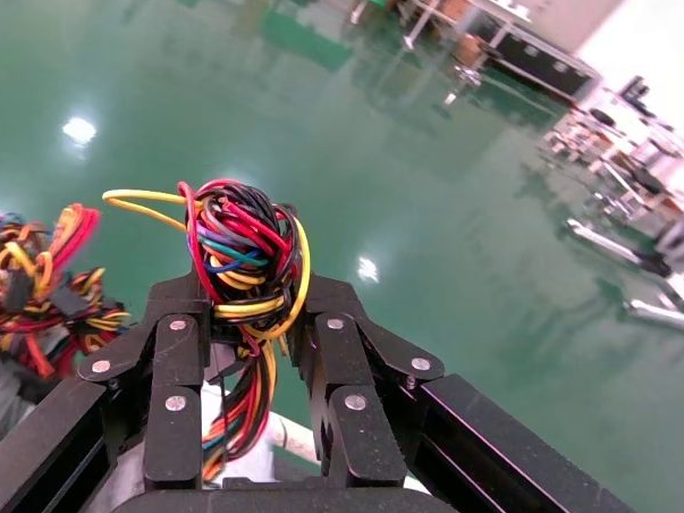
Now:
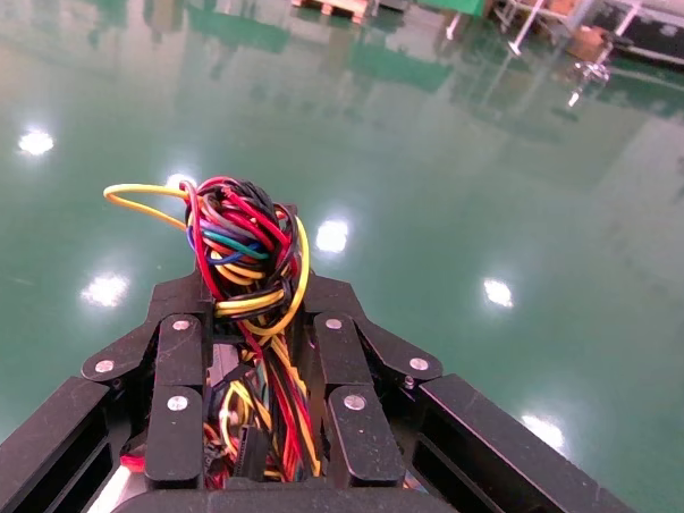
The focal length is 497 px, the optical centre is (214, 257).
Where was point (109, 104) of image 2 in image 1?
[4, 30]
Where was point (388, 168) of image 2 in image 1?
[280, 137]
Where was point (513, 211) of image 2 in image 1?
[383, 191]
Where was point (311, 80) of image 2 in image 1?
[220, 40]
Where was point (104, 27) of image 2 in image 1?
out of view
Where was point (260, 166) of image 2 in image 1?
[157, 118]
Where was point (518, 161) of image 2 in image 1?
[396, 148]
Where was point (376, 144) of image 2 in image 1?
[272, 113]
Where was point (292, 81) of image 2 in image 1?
[201, 38]
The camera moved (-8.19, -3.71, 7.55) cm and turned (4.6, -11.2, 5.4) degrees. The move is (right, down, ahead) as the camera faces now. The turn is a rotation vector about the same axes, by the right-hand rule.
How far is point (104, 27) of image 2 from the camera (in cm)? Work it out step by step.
In image 1: out of view, so can't triangulate
Depth ≈ 349.5 cm
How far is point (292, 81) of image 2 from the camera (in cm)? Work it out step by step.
In image 1: (201, 38)
Lens distortion: small
Without the rotation = (201, 38) rotated by (-4.6, 11.2, -5.4) degrees = (279, 80)
Shift in x = 279 − 292 = -13 px
Pixels from centre = 279 − 214 = 65 px
Depth = (focal length × move right − pixels from centre × move ahead) ÷ shift = (497 × (-8.19) − 65 × 7.55) ÷ (-13) = (-4070.43 − 490.75) ÷ (-13) = -4561.18 ÷ (-13) = 350.9 cm
